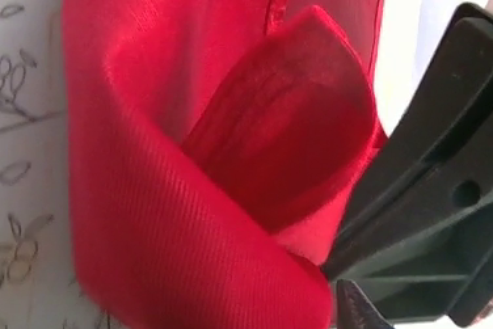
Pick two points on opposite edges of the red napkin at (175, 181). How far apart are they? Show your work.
True span ≈ 5.5 cm
Edge pixels: (71, 175), (349, 193)
Span in the image = √((349 - 71)² + (193 - 175)²) = 279 px
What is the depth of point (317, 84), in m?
0.109
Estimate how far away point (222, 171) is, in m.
0.110
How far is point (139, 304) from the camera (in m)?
0.093
